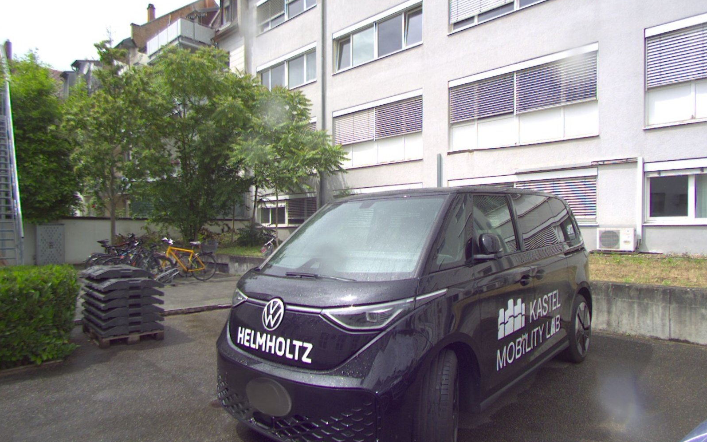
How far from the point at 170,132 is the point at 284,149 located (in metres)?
3.70

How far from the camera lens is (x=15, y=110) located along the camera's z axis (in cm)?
1540

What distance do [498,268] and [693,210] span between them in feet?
30.9

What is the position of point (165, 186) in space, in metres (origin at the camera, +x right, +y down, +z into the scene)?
(-6.29, -1.10, 14.49)

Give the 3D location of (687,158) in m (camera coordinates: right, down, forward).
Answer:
(7.50, -1.35, 10.28)

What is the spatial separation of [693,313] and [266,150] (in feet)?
33.9

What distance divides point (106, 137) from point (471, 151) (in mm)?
11039

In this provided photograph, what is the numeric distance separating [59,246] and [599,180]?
1737 centimetres

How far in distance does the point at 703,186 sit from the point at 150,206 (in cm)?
1632

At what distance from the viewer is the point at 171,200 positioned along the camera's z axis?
14.6 metres

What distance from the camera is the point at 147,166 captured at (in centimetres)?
1272

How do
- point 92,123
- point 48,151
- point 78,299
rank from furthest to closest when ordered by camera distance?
1. point 48,151
2. point 92,123
3. point 78,299

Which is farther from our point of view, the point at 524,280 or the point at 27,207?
the point at 27,207

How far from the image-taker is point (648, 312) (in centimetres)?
608

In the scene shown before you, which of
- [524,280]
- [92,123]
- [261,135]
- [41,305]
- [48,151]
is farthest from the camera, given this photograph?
[48,151]

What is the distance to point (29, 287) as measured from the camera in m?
4.68

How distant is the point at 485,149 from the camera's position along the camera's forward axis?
44.3 ft

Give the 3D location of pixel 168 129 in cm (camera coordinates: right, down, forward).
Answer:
(-591, -279, 1382)

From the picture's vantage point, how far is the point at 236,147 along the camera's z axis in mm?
12850

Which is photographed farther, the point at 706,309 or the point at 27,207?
the point at 27,207

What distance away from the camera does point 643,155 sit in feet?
35.3

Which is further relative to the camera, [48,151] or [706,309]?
[48,151]

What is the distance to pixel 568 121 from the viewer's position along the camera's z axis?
1209 cm
